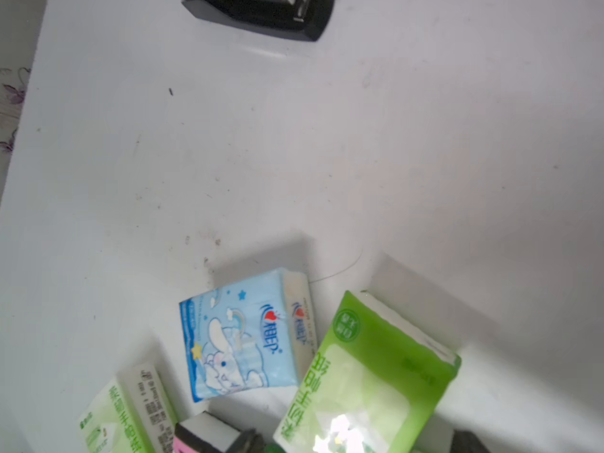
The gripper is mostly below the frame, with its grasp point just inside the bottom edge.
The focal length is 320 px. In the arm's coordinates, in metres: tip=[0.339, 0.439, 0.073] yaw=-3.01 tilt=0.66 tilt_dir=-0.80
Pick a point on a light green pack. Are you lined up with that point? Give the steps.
Light green pack: at (381, 373)
Spot straight below the gripper: (380, 415)
Error right in the image: about 0.000 m
Error up in the image: about 0.014 m
Image right, in the arm's axes = (cos(yaw), sin(yaw)) = (cos(-3.01), sin(-3.01)) = (-0.991, -0.131)
Image up, in the arm's axes = (-sin(yaw), cos(yaw)) = (0.131, -0.991)
Move = error right * image right + error up * image up = 0.000 * (-0.991, -0.131) + 0.014 * (0.131, -0.991) = (0.002, -0.014) m
Goal = tip + move = (0.339, 0.439) + (0.002, -0.014) = (0.341, 0.425) m
Distance to move = sqrt(0.002^2 + (-0.014)^2) = 0.014 m
Lined up (within 0.02 m)? 0.014 < 0.02, so yes
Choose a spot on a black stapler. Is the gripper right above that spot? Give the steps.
Black stapler: at (285, 9)
Spot straight below the gripper: (380, 415)
Error right in the image: about -0.057 m
Error up in the image: about 0.178 m
Image right, in the arm's axes = (cos(yaw), sin(yaw)) = (cos(-3.01), sin(-3.01)) = (-0.991, -0.131)
Image up, in the arm's axes = (-sin(yaw), cos(yaw)) = (0.131, -0.991)
Move = error right * image right + error up * image up = -0.057 * (-0.991, -0.131) + 0.178 * (0.131, -0.991) = (0.080, -0.169) m
Goal = tip + move = (0.339, 0.439) + (0.080, -0.169) = (0.419, 0.270) m
Distance to move = sqrt(0.080^2 + (-0.169)^2) = 0.187 m
Lined up (within 0.02 m)? 0.187 >= 0.02, so no
